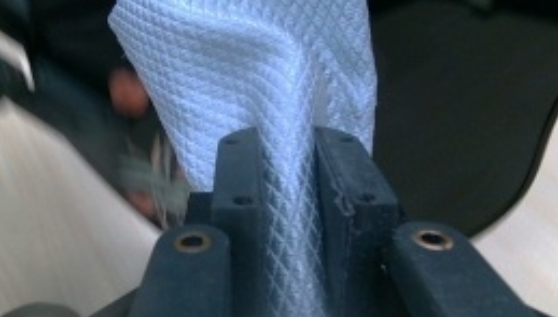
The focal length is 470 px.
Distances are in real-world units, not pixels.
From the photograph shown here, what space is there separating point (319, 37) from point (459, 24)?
61 millimetres

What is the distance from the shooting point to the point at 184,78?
10.2 cm

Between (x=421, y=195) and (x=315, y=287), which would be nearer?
(x=315, y=287)

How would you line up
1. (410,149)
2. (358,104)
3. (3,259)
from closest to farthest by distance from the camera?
1. (358,104)
2. (410,149)
3. (3,259)

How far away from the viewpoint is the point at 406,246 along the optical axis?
0.228 ft

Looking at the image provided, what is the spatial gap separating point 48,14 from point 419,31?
0.121 metres

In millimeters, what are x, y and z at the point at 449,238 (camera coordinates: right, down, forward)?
(25, 12, 71)

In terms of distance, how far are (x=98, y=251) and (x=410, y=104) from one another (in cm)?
18.7

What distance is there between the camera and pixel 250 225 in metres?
0.074

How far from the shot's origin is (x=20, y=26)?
0.165 m

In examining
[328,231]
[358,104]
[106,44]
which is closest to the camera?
[328,231]

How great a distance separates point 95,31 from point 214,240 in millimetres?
114

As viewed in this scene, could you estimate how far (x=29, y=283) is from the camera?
0.247m

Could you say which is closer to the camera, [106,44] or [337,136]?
[337,136]

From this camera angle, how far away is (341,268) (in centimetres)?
8.0

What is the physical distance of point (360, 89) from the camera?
112 millimetres

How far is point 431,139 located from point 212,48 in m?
0.106

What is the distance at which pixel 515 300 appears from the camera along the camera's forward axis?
59 millimetres

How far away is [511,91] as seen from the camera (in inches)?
6.24

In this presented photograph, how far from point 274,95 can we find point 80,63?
100 millimetres

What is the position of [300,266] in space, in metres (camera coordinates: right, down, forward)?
(0.004, 0.020, 0.088)

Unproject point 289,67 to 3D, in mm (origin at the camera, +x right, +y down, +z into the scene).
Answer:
(2, -19, 97)

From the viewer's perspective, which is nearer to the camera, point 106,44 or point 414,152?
point 106,44
